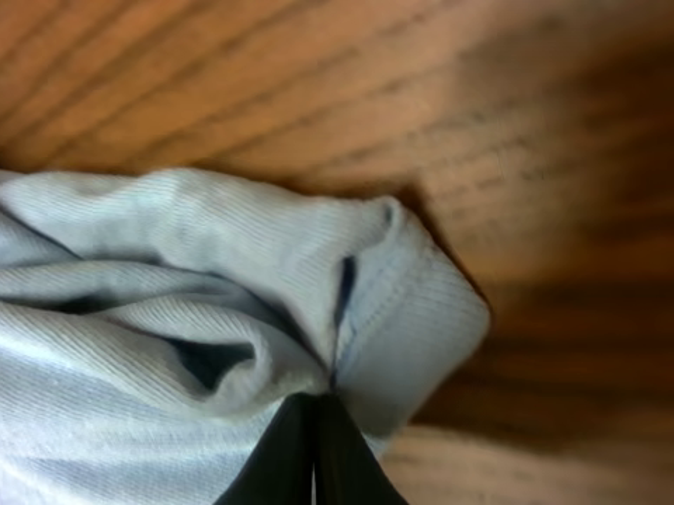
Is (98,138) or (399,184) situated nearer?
(399,184)

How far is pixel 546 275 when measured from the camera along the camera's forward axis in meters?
0.075

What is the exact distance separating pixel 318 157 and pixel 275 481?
0.177ft

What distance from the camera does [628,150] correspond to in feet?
0.216

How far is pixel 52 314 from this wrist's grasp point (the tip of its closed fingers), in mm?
61

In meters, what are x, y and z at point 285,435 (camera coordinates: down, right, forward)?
(0.029, -0.008, 0.072)

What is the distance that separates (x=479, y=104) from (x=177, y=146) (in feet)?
0.201

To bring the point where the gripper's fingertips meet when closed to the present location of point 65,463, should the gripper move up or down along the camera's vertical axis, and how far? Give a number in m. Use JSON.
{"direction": "down", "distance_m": 0.018}

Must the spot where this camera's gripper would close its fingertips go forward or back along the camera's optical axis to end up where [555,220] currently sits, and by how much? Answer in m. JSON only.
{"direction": "back", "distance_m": 0.023}

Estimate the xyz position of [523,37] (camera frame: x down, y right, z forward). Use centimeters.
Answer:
(-3.1, 2.7, 6.6)

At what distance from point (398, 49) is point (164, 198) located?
5.3 cm

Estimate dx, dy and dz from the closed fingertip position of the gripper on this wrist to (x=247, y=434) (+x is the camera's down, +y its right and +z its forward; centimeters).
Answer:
(0.5, -1.4, 0.2)

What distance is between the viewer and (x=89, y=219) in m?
0.098

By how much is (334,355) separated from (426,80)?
2.07 inches

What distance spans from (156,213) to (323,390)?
50mm

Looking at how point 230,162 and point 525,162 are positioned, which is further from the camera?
point 230,162

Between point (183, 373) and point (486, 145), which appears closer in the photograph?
point (486, 145)

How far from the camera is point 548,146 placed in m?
0.069

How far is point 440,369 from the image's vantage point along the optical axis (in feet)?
0.280

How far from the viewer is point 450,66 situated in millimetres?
71

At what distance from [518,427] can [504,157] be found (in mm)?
49

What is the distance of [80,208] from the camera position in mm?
98

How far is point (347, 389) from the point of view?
0.298ft

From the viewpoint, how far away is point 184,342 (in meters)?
0.094

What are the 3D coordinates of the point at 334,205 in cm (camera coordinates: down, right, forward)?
(-0.8, -0.1, 8.1)
